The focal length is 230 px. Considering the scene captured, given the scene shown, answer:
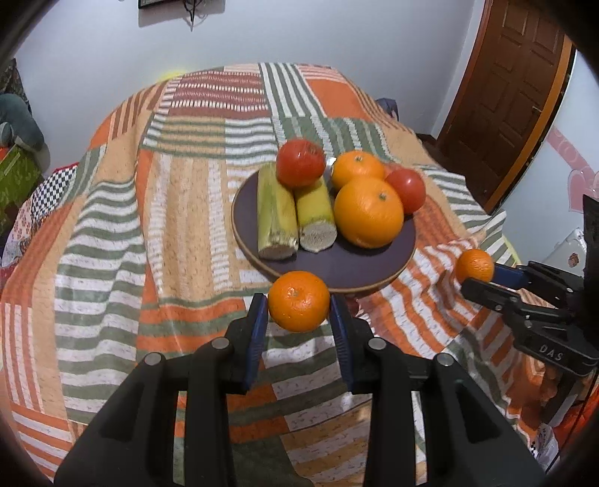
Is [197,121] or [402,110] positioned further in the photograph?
[402,110]

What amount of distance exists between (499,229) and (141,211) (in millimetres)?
500

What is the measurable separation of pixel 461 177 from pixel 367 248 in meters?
0.314

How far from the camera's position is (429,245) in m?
0.222

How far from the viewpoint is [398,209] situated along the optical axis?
7.63 inches

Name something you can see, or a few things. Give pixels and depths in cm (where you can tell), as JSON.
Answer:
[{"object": "striped patchwork cloth", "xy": [112, 239], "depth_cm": 19.3}, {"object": "mandarin", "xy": [298, 301], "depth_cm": 11.2}, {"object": "dark plate", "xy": [337, 264], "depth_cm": 20.3}, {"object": "wooden door", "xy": [513, 93]}]

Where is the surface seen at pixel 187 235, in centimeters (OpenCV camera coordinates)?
(-10.9, -0.6, 20.2)

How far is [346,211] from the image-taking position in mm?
193

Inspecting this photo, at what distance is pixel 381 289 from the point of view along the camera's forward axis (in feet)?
0.643

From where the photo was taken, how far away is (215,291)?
6.86 inches

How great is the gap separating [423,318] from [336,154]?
0.266 meters

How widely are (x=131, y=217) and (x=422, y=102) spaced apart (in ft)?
6.825

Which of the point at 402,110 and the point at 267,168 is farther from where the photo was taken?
the point at 402,110

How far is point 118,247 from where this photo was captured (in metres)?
0.193

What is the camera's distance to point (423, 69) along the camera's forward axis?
1.188 m

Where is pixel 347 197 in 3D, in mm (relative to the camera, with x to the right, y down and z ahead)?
(40, -39, 194)

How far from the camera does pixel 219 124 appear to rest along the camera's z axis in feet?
1.015

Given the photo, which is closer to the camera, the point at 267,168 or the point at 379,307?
the point at 379,307
